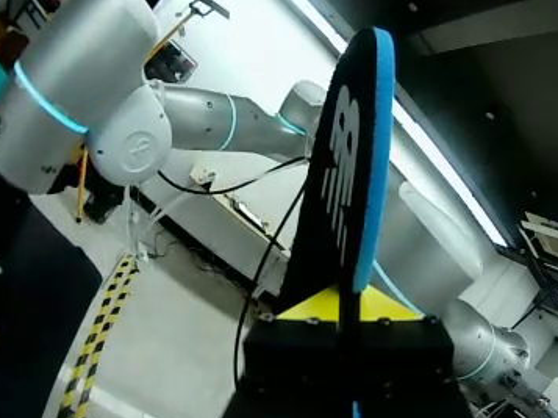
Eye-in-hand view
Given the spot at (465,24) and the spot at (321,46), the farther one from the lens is the spot at (321,46).
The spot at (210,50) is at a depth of 2.8 m.
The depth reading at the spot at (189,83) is 2.8 m.
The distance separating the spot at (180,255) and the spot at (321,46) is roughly 2.4 m.
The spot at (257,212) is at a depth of 3.2 m.
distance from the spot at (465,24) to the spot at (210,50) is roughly 2.2 m
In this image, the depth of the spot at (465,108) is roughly 3.0 m.
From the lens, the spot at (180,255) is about 3.0 m away.
